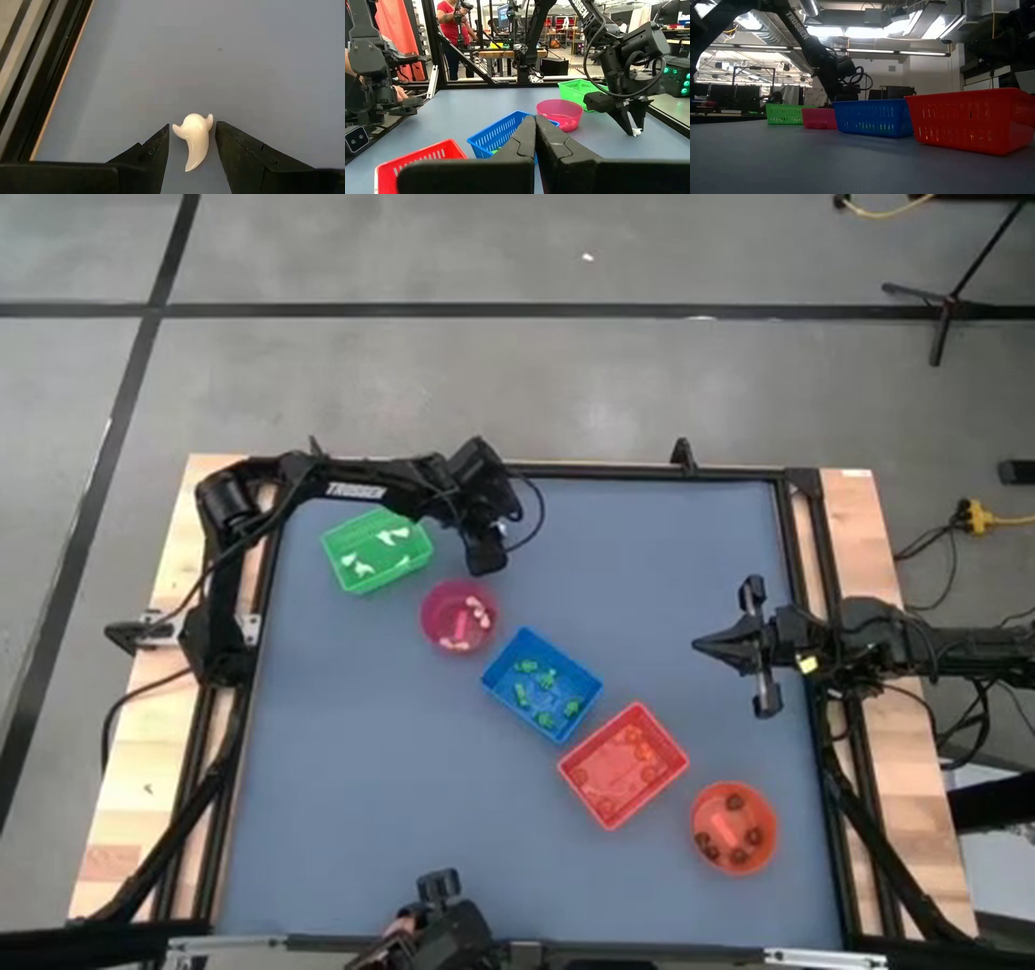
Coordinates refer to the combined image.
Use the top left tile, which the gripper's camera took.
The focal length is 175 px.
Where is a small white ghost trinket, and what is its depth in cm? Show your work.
Pixel: (195, 137)
Edges: (190, 114), (204, 159)
Apparent size = sqrt((204 - 190)^2 + (159 - 114)^2) = 47 px
Real size: about 2.7 cm
Distance = focal length * real size / apparent size = 175 * 2.7 / 47 = 10.1 cm
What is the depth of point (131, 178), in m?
0.04
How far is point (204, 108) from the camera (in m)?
0.11
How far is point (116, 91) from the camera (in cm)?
12.1
